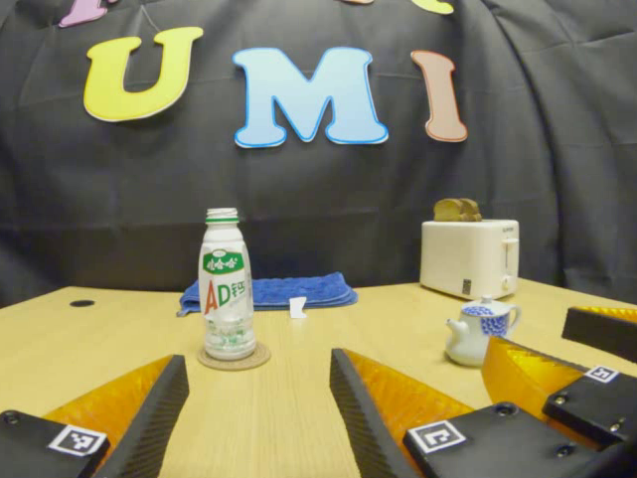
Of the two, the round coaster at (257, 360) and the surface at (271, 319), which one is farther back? surface at (271, 319)
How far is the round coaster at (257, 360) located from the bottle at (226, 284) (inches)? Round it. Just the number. 5
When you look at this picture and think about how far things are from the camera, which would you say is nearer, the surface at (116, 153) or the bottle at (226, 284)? bottle at (226, 284)
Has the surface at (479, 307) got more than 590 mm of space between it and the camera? No
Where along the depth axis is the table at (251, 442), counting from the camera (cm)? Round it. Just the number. 21
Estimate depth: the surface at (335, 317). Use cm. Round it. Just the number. 54
